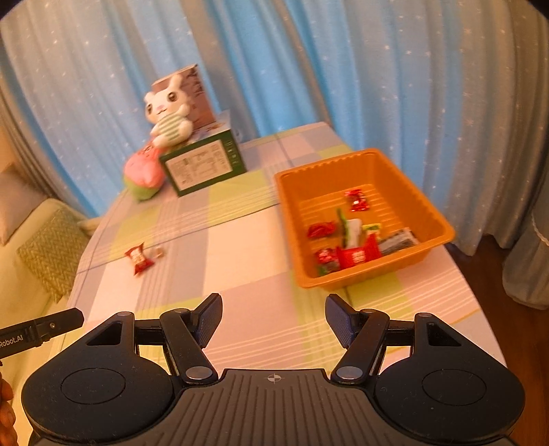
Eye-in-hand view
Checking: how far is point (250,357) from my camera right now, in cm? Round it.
about 31 cm
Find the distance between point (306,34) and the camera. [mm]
about 626 mm
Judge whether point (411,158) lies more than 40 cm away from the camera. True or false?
true
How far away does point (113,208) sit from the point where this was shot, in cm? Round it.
about 77 cm
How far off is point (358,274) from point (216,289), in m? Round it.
about 0.23 m
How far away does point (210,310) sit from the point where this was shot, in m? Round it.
about 0.11 m
